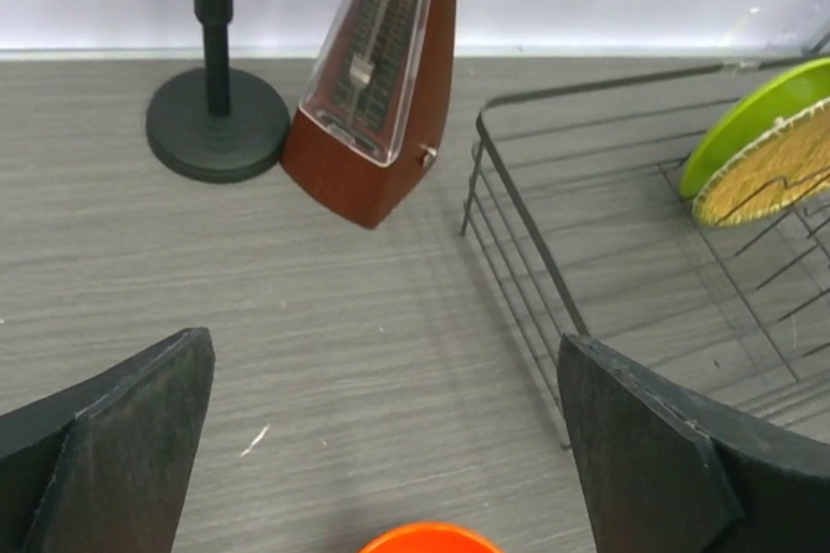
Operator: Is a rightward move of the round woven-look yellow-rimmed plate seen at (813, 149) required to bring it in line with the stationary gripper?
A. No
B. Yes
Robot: A.
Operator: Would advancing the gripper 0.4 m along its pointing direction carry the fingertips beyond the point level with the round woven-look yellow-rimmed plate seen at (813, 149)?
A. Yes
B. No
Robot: A.
